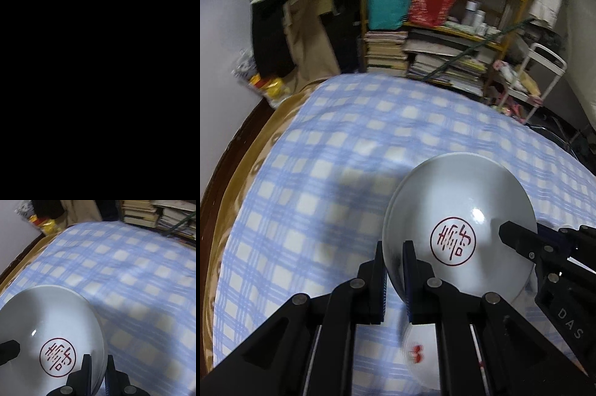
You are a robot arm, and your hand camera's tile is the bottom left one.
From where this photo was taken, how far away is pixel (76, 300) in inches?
5.2 in.

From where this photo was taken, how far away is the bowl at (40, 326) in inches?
6.1 in.

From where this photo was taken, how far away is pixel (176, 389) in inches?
7.3 in.

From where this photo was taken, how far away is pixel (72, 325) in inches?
5.9 in.

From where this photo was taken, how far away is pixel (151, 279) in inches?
11.7 in.

